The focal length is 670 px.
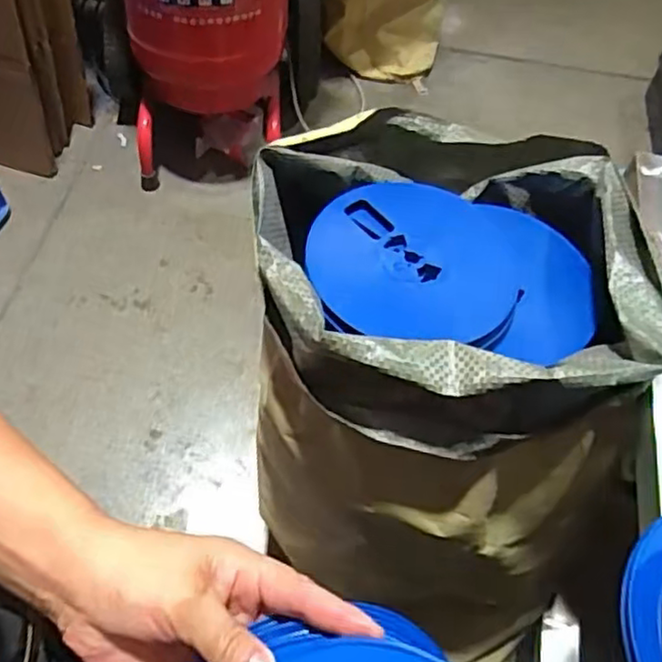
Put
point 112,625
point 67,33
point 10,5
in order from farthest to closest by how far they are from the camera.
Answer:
1. point 67,33
2. point 10,5
3. point 112,625

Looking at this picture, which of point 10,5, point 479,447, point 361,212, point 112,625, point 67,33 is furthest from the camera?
point 67,33

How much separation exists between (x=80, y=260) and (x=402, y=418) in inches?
27.98

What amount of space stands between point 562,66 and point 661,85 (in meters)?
0.20

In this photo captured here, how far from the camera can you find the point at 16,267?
101.6cm

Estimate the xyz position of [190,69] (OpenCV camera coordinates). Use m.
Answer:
(-0.210, -0.390, 0.940)

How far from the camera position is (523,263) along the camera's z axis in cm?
59.0

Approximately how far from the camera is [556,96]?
1.25m

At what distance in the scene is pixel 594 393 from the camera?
18.58 inches

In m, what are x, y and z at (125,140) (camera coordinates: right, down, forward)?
(-0.374, -0.347, 1.160)

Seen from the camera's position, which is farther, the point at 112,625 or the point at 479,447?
the point at 479,447

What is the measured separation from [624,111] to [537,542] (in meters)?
0.92

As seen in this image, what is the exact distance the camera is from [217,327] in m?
1.01

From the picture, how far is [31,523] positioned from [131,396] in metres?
0.59

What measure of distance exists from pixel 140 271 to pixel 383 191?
0.56 meters

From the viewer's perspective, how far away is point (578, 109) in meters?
1.23

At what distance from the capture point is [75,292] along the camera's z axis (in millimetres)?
999

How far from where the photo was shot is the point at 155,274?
3.414 feet

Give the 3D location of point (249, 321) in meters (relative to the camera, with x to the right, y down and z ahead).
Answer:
(-0.124, -0.021, 1.017)

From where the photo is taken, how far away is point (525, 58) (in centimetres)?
132.6

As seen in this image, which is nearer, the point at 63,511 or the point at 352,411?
the point at 63,511

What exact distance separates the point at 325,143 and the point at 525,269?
0.21 meters

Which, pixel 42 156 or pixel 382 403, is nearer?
pixel 382 403
